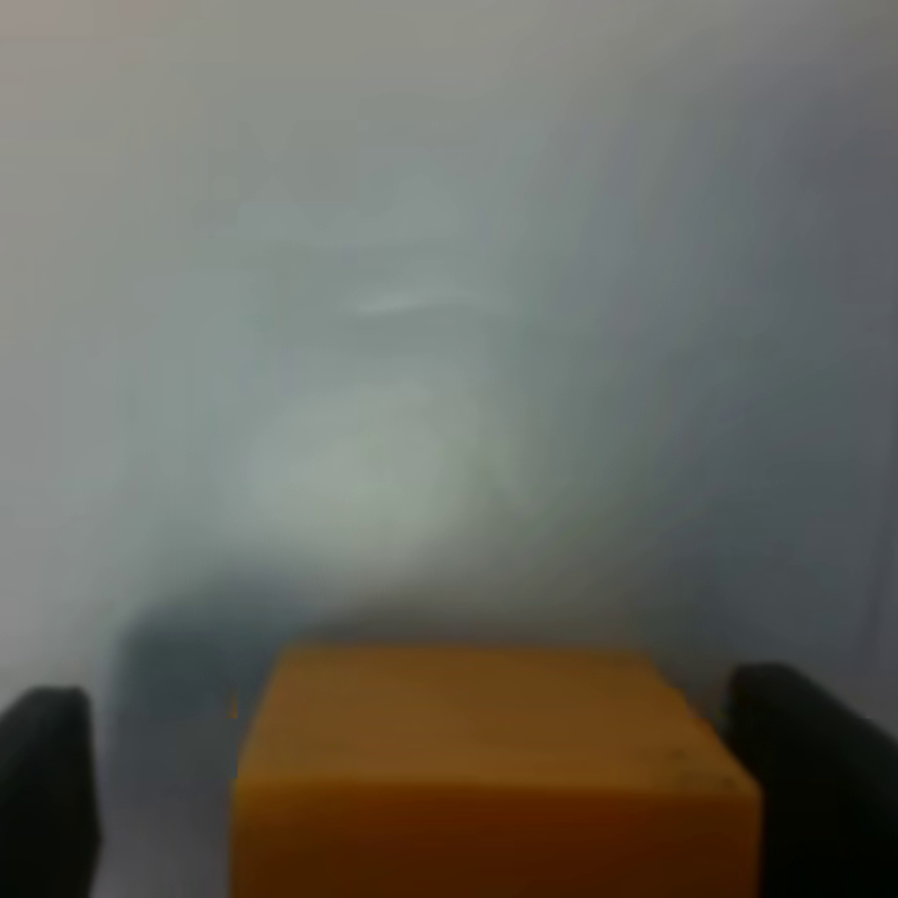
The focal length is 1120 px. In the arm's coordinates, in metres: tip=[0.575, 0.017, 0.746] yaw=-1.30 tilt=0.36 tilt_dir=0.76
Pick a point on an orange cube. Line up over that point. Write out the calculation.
Orange cube: pixel (489, 775)
Spot straight below the gripper: (397, 745)
Gap right in the image ≈ 0.012 m
Gap up in the image ≈ 0.008 m, after correcting for the viewing angle (in raw pixels, the point is below the landing spot)
Image right, in the arm's axes = (cos(yaw), sin(yaw)) = (cos(-1.30), sin(-1.30)) = (0.267, -0.964)
Image up, in the arm's axes = (-sin(yaw), cos(yaw)) = (0.964, 0.267)
Move = gap right × image right + gap up × image up = 0.012 × (0.267, -0.964) + 0.008 × (0.964, 0.267) = (0.011, -0.009) m
Target = tip + move = (0.575, 0.017) + (0.011, -0.009) = (0.586, 0.008) m
Distance to move = √(0.011² + (-0.009)²) = 0.014 m
Lined up before the move (within 0.02 m)? 0.014 < 0.02, so yes
